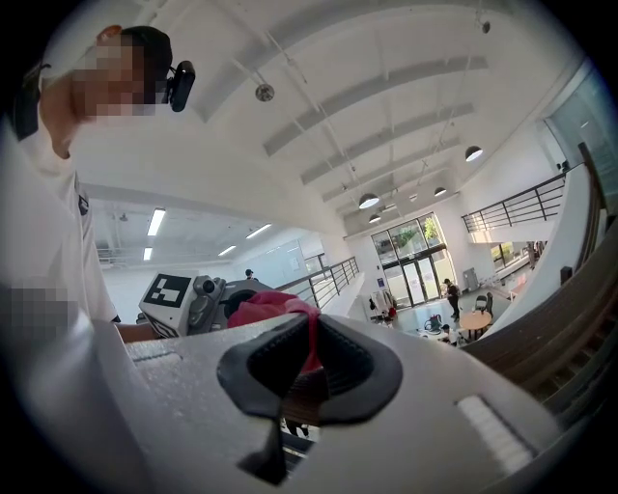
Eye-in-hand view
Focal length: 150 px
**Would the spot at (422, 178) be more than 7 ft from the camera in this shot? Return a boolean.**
True

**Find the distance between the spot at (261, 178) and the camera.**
7.4 ft.

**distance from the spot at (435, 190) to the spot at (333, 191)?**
11.7 ft.

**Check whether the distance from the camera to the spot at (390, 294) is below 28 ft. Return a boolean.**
True

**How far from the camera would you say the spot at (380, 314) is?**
18.1 ft.

